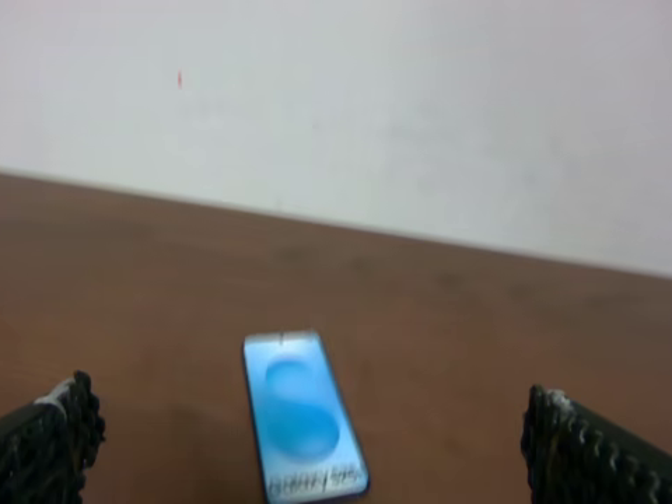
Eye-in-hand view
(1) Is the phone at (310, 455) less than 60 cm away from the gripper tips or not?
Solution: yes
